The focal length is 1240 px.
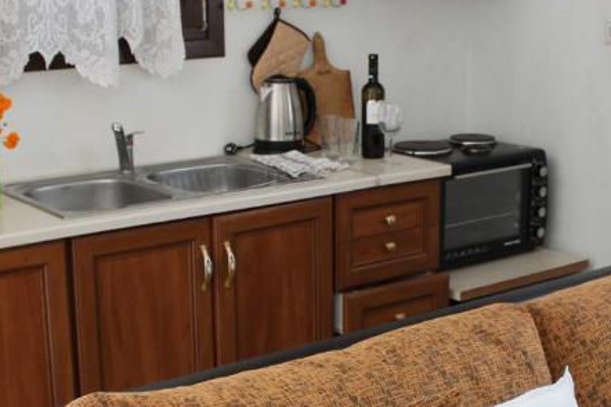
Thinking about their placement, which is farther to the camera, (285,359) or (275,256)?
(275,256)

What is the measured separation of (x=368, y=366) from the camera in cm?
206

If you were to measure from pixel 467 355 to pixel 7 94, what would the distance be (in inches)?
76.1

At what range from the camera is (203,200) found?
342cm

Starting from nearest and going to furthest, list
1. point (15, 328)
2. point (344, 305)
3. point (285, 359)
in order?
point (285, 359)
point (15, 328)
point (344, 305)

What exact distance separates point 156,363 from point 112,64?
0.88m

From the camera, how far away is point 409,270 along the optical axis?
391cm

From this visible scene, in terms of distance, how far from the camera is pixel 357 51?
171 inches

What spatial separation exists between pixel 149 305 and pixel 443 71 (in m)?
1.68

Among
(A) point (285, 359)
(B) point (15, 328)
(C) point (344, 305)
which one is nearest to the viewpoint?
(A) point (285, 359)

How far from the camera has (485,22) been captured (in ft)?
14.8

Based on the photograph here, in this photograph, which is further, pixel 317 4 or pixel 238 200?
pixel 317 4

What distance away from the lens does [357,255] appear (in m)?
3.76

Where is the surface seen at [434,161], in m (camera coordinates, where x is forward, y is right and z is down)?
(4.02, 0.42, -0.14)

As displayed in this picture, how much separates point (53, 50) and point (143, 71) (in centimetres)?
36

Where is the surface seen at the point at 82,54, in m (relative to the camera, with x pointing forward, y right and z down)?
(3.60, -0.63, -0.42)

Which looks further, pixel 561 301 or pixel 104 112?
pixel 104 112

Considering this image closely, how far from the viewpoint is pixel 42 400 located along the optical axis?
10.6ft

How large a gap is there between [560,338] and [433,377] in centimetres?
40

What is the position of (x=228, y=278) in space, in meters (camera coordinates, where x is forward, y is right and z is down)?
(3.47, -0.21, 0.21)

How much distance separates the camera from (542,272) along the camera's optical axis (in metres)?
4.14

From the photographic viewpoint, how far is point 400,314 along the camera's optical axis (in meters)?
3.90

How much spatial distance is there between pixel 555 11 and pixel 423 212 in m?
0.89
